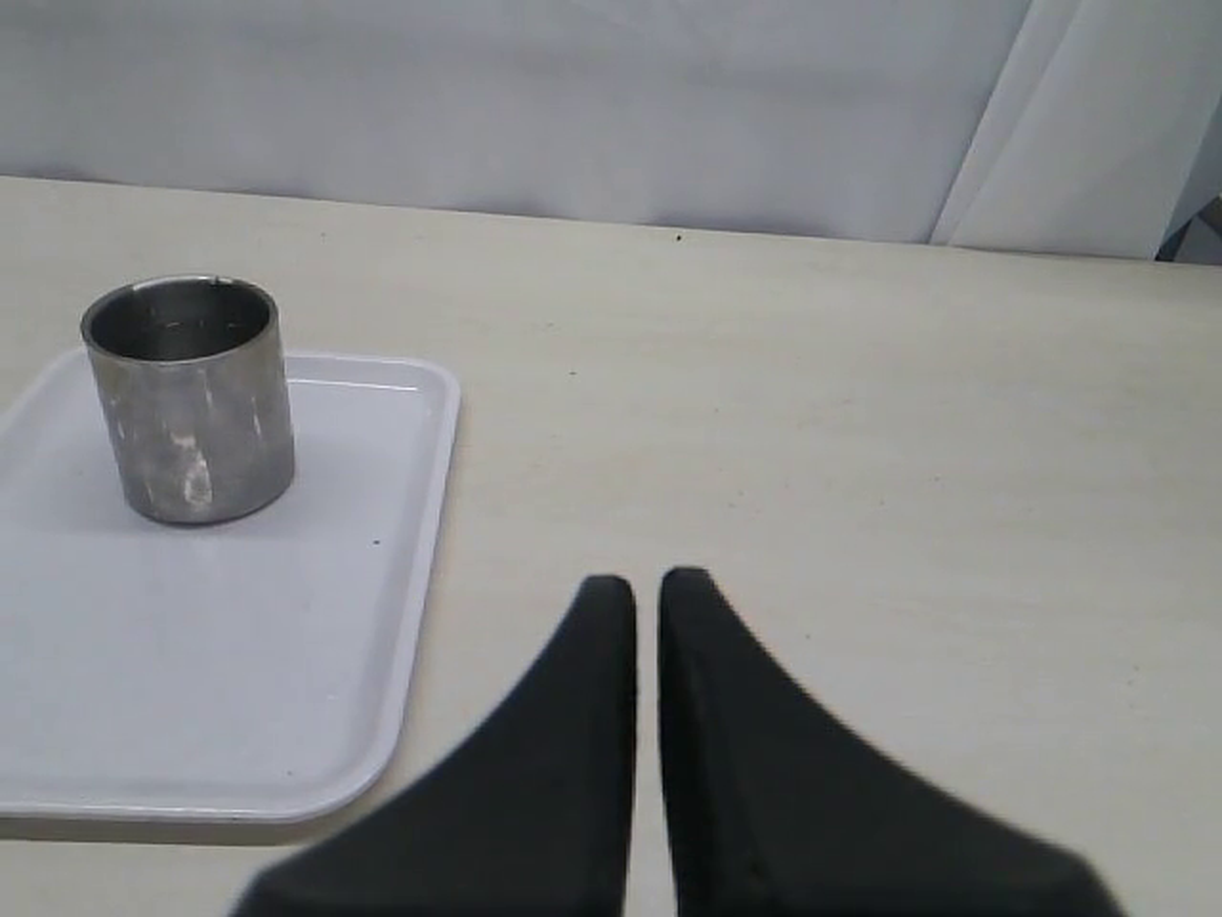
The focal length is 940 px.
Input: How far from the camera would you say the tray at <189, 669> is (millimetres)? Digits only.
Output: 340
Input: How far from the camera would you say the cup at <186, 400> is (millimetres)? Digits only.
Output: 372
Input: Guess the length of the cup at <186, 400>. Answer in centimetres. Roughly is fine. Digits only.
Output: 11
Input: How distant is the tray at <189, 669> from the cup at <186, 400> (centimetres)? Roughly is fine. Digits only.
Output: 10
